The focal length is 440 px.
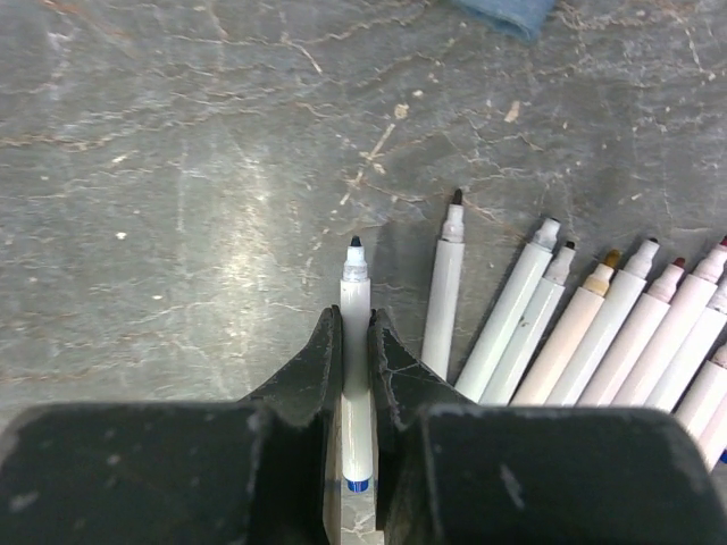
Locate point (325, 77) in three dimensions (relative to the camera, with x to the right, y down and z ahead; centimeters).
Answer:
(-1.2, -6.5, 14.6)

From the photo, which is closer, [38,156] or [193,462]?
[193,462]

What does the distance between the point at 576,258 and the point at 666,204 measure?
3.3 centimetres

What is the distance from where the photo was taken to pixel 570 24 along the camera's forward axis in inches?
5.44

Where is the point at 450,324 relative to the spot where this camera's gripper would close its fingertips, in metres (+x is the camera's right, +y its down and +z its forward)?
(0.033, 0.001, 0.008)

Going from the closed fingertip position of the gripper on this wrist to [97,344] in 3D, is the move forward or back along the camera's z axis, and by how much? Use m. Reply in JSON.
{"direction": "forward", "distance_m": 0.021}

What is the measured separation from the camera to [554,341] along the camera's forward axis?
15.5 centimetres

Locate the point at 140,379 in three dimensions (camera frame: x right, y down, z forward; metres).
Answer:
(-0.087, 0.041, 0.172)

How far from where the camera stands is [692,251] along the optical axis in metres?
0.149

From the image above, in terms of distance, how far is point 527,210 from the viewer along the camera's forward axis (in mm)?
150

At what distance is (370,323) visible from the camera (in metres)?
0.132

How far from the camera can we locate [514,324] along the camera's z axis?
15.5 cm

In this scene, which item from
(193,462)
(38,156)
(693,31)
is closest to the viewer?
(193,462)

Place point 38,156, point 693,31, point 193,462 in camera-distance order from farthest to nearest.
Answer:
point 38,156 > point 693,31 > point 193,462

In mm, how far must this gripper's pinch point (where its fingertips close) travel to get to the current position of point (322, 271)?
24

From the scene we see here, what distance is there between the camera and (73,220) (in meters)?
0.161

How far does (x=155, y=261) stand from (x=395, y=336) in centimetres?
9.9

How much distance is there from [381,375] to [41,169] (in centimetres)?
14.9

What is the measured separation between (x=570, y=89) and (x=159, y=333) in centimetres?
16.8

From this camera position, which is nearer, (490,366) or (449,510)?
(449,510)

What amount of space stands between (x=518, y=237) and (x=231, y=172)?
102 mm

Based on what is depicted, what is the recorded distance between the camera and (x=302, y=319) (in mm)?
163

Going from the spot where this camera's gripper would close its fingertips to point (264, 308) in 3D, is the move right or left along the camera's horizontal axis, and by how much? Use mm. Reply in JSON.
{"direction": "left", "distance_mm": 35}

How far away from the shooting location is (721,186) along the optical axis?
14.4 centimetres

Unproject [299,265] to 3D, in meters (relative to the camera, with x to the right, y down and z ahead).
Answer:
(-0.023, -0.003, 0.159)

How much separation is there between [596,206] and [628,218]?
0.012m

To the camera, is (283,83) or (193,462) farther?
(283,83)
